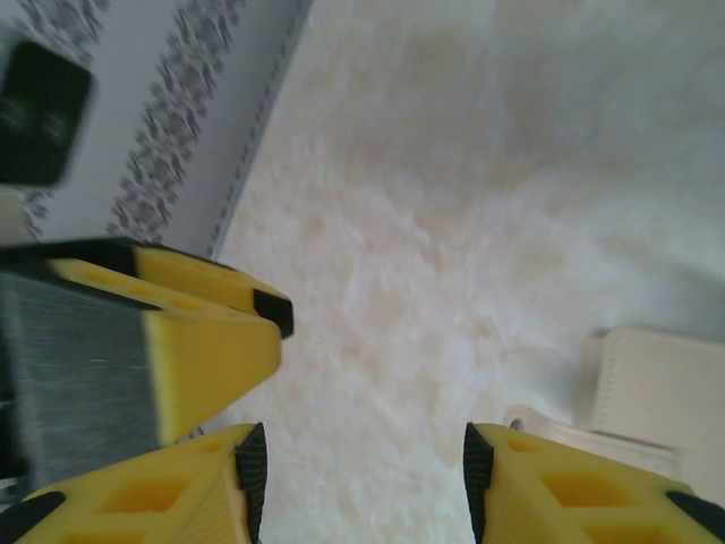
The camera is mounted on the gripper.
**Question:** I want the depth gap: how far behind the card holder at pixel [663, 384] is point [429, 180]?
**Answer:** From the camera, point [429, 180] is more distant than the card holder at pixel [663, 384] by 4.9 inches.

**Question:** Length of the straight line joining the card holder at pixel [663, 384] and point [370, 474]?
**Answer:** The card holder at pixel [663, 384] and point [370, 474] are 7.7 inches apart.

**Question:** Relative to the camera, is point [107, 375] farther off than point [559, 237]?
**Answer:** No

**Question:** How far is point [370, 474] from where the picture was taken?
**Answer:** Point [370, 474] sits 12.3 inches from the camera.

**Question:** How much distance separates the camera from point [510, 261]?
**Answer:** From the lens, point [510, 261] is about 10.5 inches away.

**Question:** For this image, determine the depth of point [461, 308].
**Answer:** Along the camera's viewing axis, point [461, 308] is 11.2 inches out.

